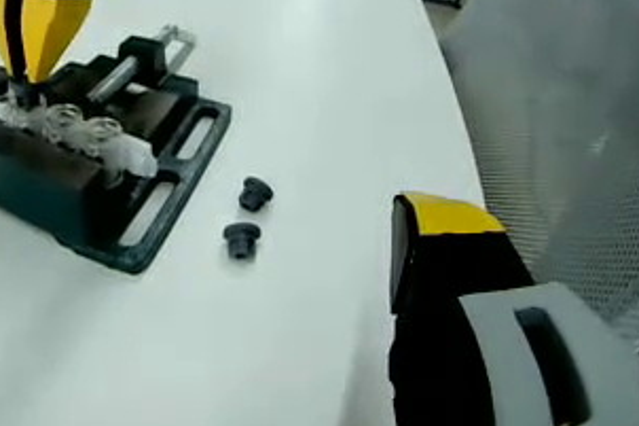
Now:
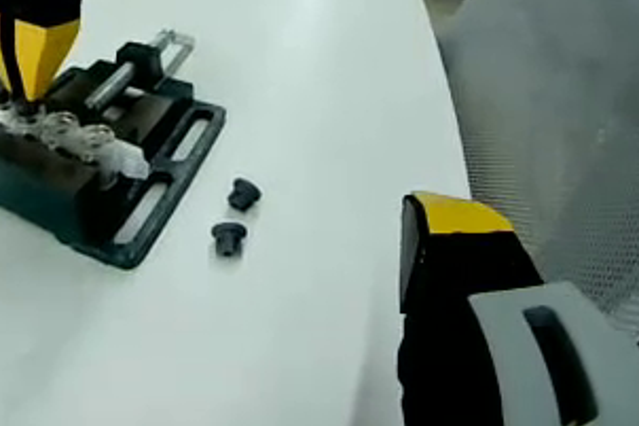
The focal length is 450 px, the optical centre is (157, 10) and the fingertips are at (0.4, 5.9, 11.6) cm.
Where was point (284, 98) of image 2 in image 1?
[290, 95]
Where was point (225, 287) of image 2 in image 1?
[235, 290]
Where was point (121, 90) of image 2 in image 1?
[124, 85]
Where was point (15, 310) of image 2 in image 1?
[15, 315]
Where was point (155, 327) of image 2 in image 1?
[165, 333]
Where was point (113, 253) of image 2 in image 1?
[118, 255]
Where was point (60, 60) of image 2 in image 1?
[67, 44]
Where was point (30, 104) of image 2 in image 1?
[32, 91]
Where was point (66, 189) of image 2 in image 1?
[70, 186]
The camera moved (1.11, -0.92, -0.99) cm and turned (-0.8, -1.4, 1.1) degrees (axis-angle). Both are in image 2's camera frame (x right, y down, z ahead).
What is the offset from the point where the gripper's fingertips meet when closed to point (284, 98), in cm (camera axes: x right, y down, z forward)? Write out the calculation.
Match in image 1: (290, 95)
Lens distortion: small
Without the rotation = (290, 95) rotated by (0.8, 1.4, -1.1) degrees = (303, 86)
Shift in x = 303 - 284 = 19 px
Pixels from centre = 303 - 157 = 146 px
Depth = (focal length × move right - pixels from centre × move ahead) / shift = (450 × 1.11 - 146 × (-0.99)) / 19 = (499.5 - (-144.54)) / 19 = 644.04 / 19 = 33.9 cm
Right of the camera ≈ 10.0 cm
Down from the camera ≈ 6.9 cm
Offset = (right, down, depth) - fingertips = (10.0, 6.9, 33.9) - (0.4, 5.9, 11.6) = (9.6, 1.0, 22.3) cm
Would closing now pinch that exact spot? no
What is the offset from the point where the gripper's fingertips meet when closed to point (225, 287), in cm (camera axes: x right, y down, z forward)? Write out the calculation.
Match in image 1: (235, 290)
Lens distortion: too large to triangulate
Estimated depth ≈ 19.1 cm
Right of the camera ≈ 3.4 cm
Down from the camera ≈ 13.7 cm
Offset = (right, down, depth) - fingertips = (3.4, 13.7, 19.1) - (0.4, 5.9, 11.6) = (3.0, 7.8, 7.5) cm
Would closing now pinch that exact spot? no
